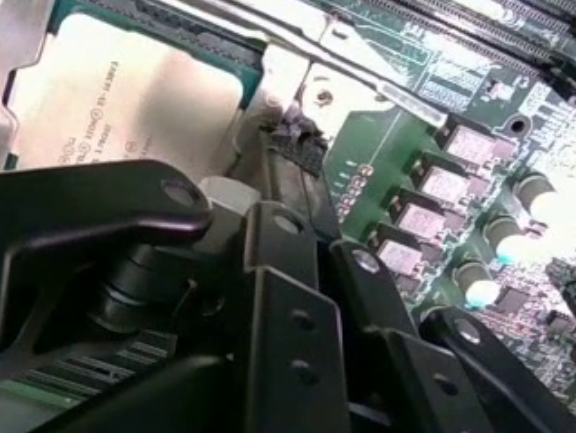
- Between the surface at x=558, y=232 and the surface at x=491, y=87, what's the distance (centimetres)?
- 4.4 cm
- Let me know the depth of the surface at x=575, y=256. [centimetres]
- 18.1 cm
- How far is the surface at x=192, y=129 from where the picture was taken (centimetres)?
- 14.7 cm
- Please tell me whether the surface at x=558, y=232 or the surface at x=40, y=133 is farther from the camera.
- the surface at x=558, y=232
- What is the distance between the camera and the surface at x=216, y=147 (centimetres)?
- 15.0 cm
- Need depth of the surface at x=100, y=91 from the camera. [centimetres]
- 14.2 cm
- Along the viewing direction, how far away is the surface at x=491, y=87 (centimetres)?
- 15.6 cm
